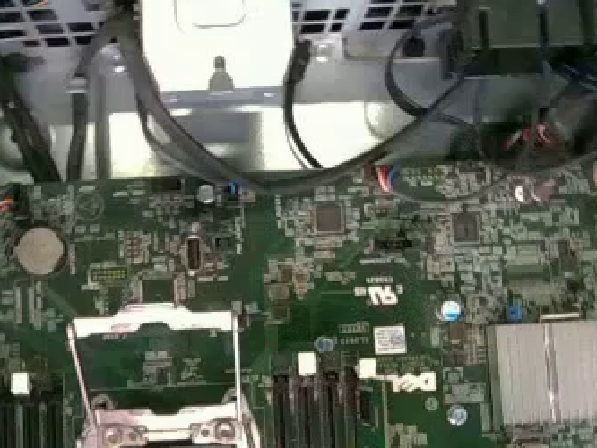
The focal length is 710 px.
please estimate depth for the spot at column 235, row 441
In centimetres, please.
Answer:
28.8 centimetres
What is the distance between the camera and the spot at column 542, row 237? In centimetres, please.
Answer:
32.3 centimetres
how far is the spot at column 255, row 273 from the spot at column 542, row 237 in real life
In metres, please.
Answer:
0.126 metres
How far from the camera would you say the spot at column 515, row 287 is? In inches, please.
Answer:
12.5 inches
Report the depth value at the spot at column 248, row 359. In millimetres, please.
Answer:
298 millimetres
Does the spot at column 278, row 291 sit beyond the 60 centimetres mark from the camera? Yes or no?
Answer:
no
